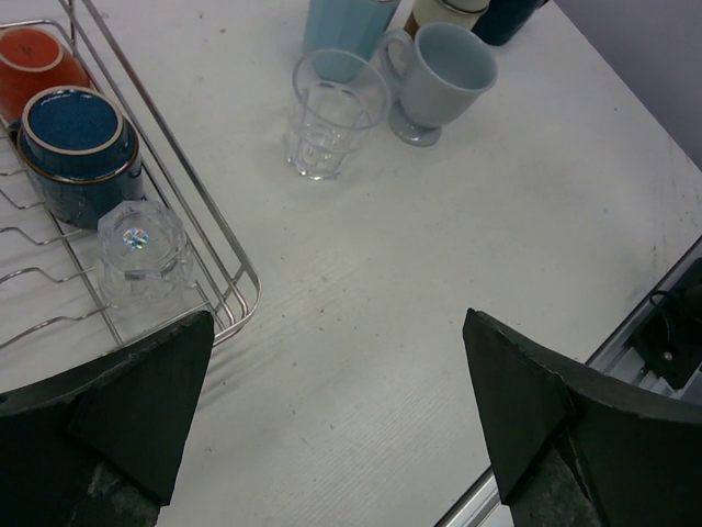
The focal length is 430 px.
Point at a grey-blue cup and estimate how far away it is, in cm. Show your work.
Location: (452, 68)
Edge pixels: (432, 23), (446, 123)
Apparent span = sqrt((446 - 432)^2 + (123 - 23)^2) = 101 px
Physical span ≈ 9.2 cm
Distance = focal length * physical span / apparent span = 430 * 9.2 / 101 = 39.2 cm
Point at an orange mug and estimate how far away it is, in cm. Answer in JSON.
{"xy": [35, 63], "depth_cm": 27.7}
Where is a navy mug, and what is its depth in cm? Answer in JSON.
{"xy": [77, 142], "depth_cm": 24.0}
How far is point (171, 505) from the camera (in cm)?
28.2
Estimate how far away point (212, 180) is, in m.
0.372
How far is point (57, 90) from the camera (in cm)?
24.7
